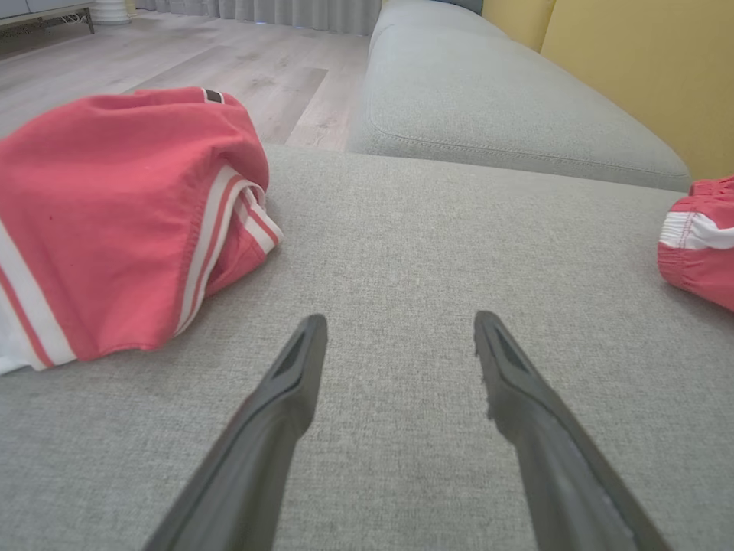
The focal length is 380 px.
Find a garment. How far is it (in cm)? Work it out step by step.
Pixel: (90, 226)
Opposite edges: (61, 106), (107, 354)
Size in pixels = √((107 - 61)² + (354 - 106)²) = 252 px
True size ≈ 10.4 cm
Distance from the camera = focal length · true size / size in pixels = 380 · 10.4 / 252 = 15.7 cm
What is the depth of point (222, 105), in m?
0.203
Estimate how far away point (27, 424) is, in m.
0.141
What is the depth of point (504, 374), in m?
0.081
